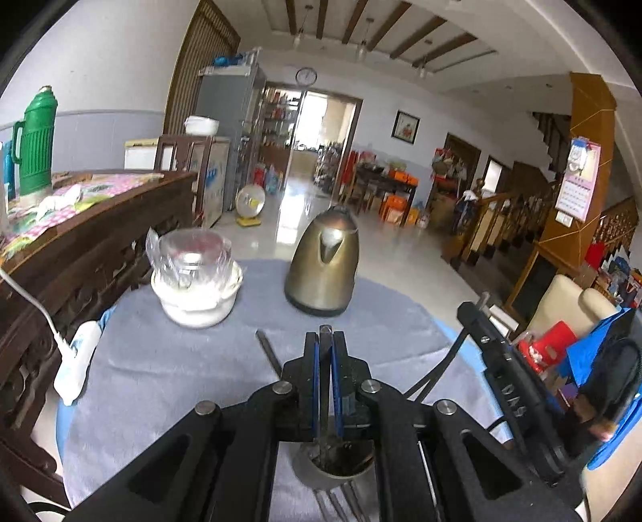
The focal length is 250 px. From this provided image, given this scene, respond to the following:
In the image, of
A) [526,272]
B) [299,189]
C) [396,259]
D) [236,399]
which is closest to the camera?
[236,399]

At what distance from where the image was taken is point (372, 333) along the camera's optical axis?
540 mm

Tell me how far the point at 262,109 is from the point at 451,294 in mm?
3810

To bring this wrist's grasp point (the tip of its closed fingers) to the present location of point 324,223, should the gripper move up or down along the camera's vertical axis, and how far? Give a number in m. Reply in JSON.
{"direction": "up", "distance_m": 0.138}

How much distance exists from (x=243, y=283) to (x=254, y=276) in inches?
1.81

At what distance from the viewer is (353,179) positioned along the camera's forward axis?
415.3cm

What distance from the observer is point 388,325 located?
577 millimetres

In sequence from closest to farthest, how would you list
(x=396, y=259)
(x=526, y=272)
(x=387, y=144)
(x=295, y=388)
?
(x=295, y=388), (x=526, y=272), (x=396, y=259), (x=387, y=144)

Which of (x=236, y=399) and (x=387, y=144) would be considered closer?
(x=236, y=399)

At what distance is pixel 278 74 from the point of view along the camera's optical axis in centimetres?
328.6

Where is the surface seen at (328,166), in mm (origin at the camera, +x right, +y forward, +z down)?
(159, 4602, -2181)

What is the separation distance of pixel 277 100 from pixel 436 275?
12.929 feet

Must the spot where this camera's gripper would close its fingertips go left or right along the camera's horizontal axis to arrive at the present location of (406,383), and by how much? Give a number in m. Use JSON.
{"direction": "right", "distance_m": 0.166}

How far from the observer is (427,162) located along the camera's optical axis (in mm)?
4221

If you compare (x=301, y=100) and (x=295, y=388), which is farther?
(x=301, y=100)

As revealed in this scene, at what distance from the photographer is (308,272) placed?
1.671ft

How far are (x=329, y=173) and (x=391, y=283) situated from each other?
11.030ft

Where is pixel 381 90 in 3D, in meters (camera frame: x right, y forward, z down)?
(1.129, 3.495, -3.410)

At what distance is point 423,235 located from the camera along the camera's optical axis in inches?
156.58

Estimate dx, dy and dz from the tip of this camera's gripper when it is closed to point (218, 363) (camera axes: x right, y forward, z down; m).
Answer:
(-0.173, 0.244, 0.114)

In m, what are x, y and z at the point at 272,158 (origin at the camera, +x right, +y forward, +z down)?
(-0.883, 4.094, -2.148)

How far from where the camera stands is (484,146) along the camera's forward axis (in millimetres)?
3926

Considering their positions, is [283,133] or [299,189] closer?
[283,133]

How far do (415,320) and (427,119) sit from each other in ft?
15.775

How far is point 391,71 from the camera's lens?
10.272 ft

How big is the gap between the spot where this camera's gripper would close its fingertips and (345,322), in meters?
0.432

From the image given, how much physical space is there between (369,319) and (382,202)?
13.534ft
